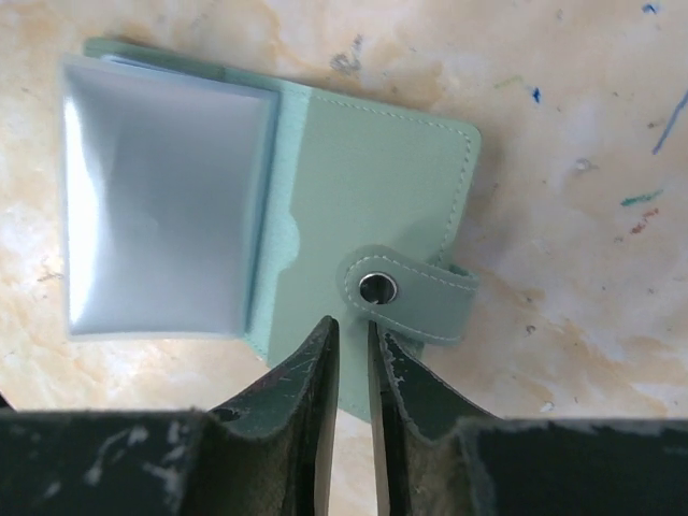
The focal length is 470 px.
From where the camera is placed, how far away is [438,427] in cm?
6.8

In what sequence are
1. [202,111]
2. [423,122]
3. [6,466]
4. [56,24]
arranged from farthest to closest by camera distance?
[56,24], [202,111], [423,122], [6,466]

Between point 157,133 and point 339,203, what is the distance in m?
0.066

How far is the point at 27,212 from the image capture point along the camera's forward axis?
0.737ft

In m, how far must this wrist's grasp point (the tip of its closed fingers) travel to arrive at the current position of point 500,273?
0.053

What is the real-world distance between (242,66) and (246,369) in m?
0.122

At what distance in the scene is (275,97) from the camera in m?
0.162

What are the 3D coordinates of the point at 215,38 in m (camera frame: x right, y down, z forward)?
(-0.046, -0.079, 0.170)

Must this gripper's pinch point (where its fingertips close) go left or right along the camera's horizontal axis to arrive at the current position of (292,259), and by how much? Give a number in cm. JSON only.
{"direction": "left", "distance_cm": 2.1}

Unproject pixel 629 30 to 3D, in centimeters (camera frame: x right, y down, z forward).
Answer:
(8.0, -6.4, 12.6)

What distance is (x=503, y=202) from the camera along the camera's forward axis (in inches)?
5.88

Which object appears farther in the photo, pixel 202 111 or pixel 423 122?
pixel 202 111

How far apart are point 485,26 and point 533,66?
0.019 m

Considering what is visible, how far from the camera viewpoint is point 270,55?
16.4 cm

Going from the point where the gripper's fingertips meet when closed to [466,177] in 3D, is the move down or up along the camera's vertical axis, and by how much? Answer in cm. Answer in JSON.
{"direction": "up", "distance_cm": 4.4}

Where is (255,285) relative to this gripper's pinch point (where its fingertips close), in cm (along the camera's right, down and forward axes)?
(-3.7, -1.1, 3.2)

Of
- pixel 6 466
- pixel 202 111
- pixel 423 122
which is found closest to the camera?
pixel 6 466

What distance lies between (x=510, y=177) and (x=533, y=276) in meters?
0.034

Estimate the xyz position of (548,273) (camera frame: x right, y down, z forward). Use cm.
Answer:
(6.8, 0.5, 15.0)

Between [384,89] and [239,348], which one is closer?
[384,89]

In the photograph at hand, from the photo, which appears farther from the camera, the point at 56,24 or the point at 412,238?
the point at 56,24

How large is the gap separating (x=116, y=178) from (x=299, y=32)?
0.080m

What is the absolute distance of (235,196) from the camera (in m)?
0.169

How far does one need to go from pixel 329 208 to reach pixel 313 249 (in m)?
0.016

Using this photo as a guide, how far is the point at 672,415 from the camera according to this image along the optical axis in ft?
0.483

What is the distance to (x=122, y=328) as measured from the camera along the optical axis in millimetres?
175

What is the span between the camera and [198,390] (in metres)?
0.216
